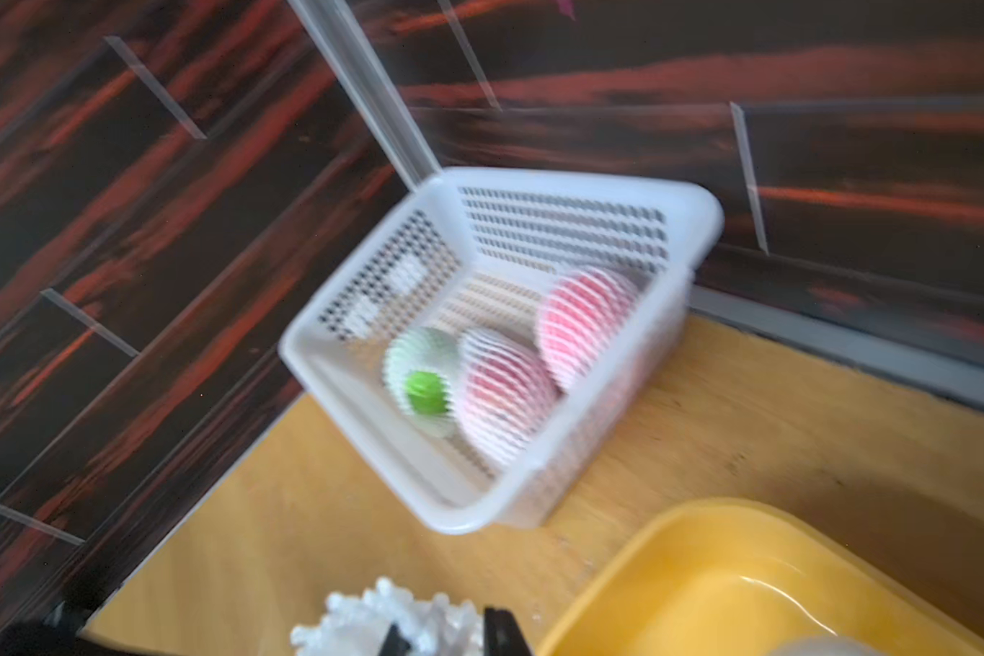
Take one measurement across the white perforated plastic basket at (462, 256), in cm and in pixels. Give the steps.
Real span ~ 26.8 cm
Edge pixels: (377, 471), (616, 177)
Apparent span = sqrt((616 - 377)**2 + (471 - 177)**2) = 379 px
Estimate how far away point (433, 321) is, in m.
0.567
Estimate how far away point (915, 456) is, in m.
0.261
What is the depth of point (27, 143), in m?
0.481
